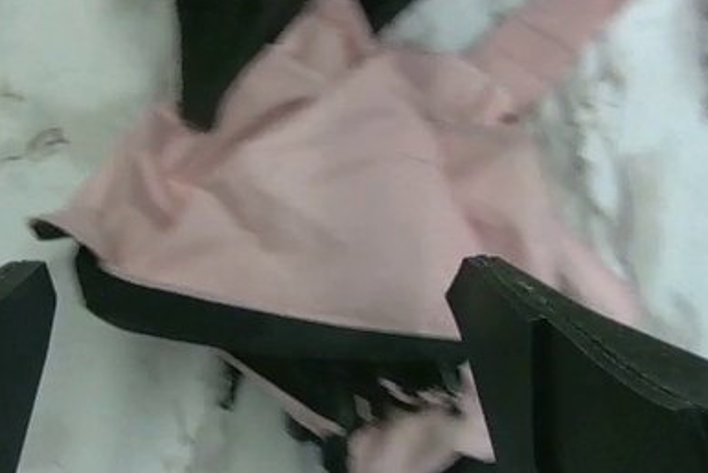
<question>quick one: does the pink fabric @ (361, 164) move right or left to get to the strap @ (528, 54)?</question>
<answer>right</answer>
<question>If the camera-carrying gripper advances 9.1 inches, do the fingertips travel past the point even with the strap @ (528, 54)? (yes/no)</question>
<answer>yes</answer>
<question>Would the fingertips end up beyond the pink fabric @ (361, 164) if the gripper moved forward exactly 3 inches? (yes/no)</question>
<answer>yes</answer>
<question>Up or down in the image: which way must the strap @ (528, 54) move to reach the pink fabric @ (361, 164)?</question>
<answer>down</answer>
